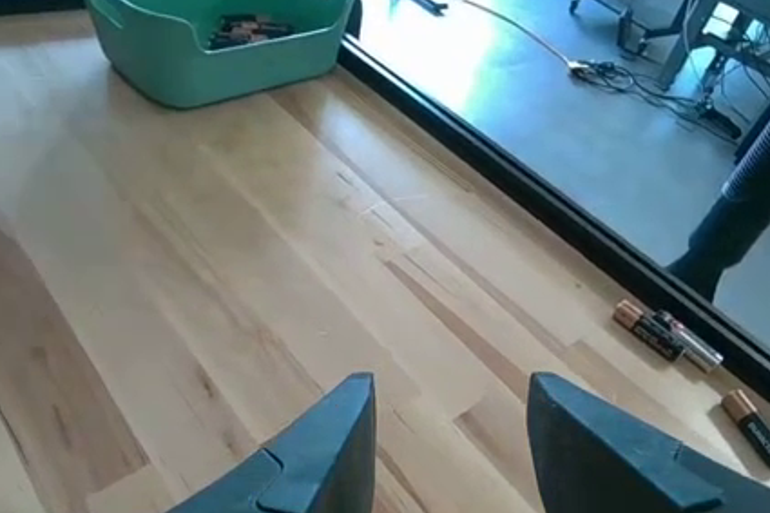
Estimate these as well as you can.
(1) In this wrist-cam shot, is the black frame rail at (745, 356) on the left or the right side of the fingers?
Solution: right
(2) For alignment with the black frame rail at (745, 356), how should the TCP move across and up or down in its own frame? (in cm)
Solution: 20.8cm to the right, then 11.3cm down
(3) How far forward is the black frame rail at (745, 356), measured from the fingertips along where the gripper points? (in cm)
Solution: 24.3cm
